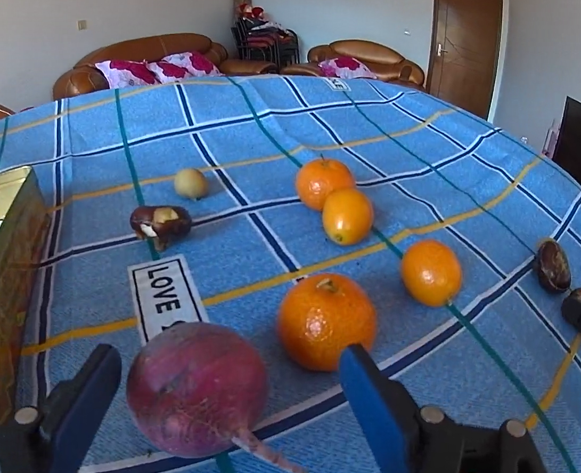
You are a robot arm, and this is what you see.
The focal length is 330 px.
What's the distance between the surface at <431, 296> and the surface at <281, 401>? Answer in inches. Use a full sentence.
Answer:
Measured point to point, the surface at <431, 296> and the surface at <281, 401> are 4.1in apart.
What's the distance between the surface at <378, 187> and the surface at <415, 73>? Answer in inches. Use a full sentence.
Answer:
Measured point to point, the surface at <378, 187> and the surface at <415, 73> are 144.9in apart.
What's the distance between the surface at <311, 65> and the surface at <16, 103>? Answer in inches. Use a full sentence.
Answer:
Measured point to point, the surface at <311, 65> and the surface at <16, 103> are 113.2in apart.
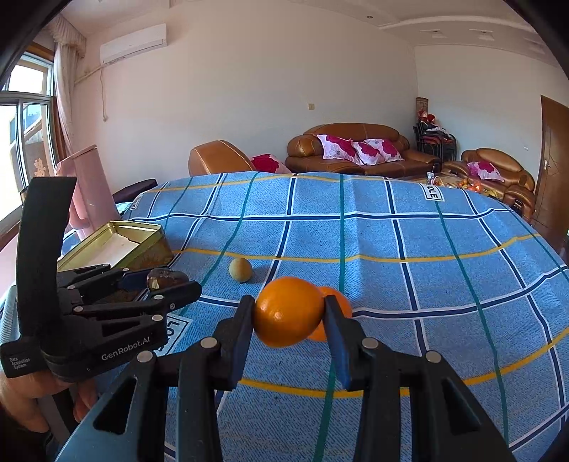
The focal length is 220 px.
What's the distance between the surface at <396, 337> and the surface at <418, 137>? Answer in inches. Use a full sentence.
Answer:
Measured point to point, the surface at <396, 337> and the surface at <418, 137> are 160.3in apart.
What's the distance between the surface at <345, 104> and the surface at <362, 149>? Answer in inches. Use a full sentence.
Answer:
Measured point to point, the surface at <345, 104> and the surface at <362, 149> are 38.4in apart.
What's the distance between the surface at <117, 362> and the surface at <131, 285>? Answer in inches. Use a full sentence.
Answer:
Measured point to point, the surface at <117, 362> and the surface at <131, 285> are 3.9in apart.
